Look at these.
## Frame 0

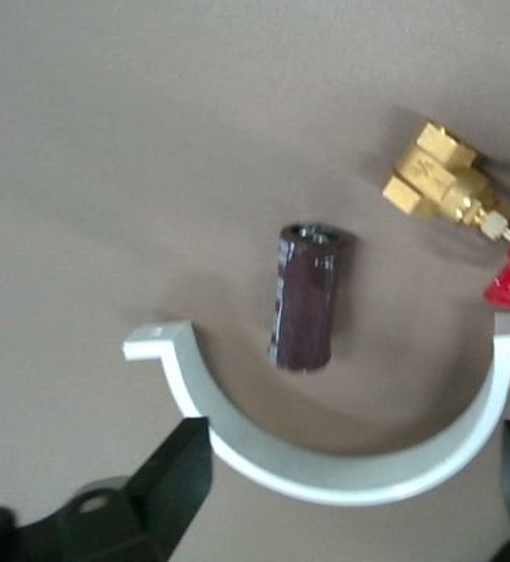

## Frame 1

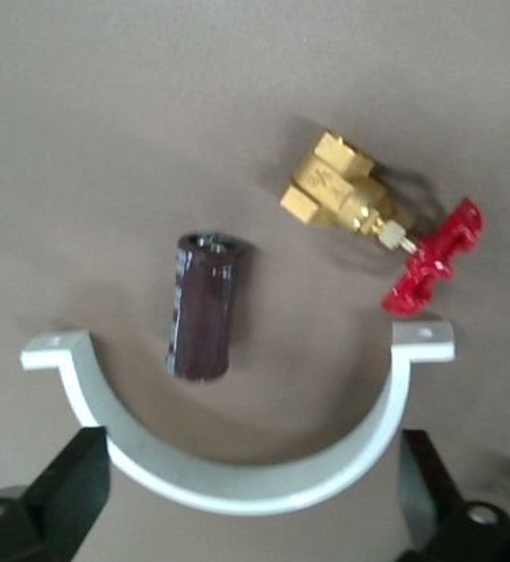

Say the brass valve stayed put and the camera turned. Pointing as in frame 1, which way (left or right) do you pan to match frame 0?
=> Left
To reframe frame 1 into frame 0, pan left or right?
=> Left
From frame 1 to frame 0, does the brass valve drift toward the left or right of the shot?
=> Right
